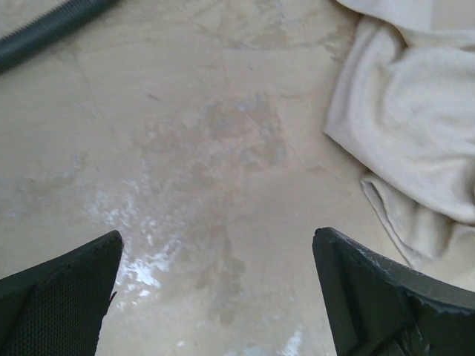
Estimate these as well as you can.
the cloth @ (439, 118) depth (from camera): 308 millimetres.
lateral correction for the cloth @ (439, 118): 203 millimetres to the right.
